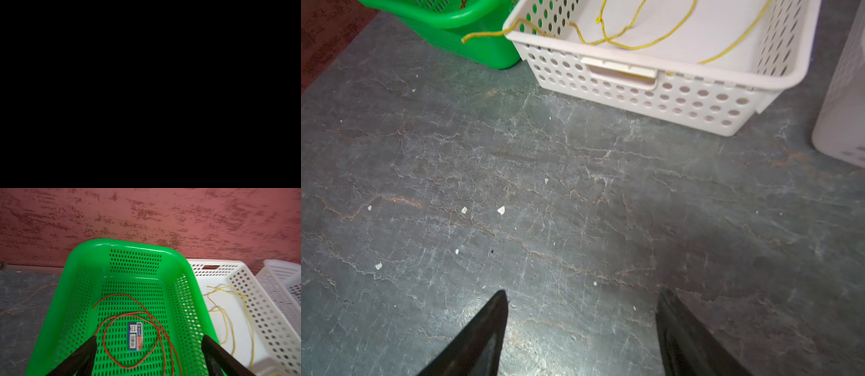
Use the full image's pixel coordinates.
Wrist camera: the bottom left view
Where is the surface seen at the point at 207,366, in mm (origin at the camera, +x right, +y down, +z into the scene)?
(48, 66, 87)

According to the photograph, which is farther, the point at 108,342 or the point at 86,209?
the point at 108,342

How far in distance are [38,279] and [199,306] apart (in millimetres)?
374

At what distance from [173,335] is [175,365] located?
0.054m

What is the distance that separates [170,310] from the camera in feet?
0.940

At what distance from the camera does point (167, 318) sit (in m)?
0.278

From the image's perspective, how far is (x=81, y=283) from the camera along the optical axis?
21.0 cm

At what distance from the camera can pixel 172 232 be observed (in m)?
0.247

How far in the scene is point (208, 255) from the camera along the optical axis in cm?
32.7

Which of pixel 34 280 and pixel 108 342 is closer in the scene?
pixel 108 342

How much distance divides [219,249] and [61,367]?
38.5 centimetres

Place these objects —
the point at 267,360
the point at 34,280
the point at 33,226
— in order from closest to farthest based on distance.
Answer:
1. the point at 33,226
2. the point at 34,280
3. the point at 267,360

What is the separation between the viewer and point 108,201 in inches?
7.21

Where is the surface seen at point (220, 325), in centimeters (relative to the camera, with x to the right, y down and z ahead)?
(20.9, 12.2, 31.0)

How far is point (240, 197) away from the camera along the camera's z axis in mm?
197

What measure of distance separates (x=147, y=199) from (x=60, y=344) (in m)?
0.252

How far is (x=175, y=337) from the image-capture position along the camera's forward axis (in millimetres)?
254
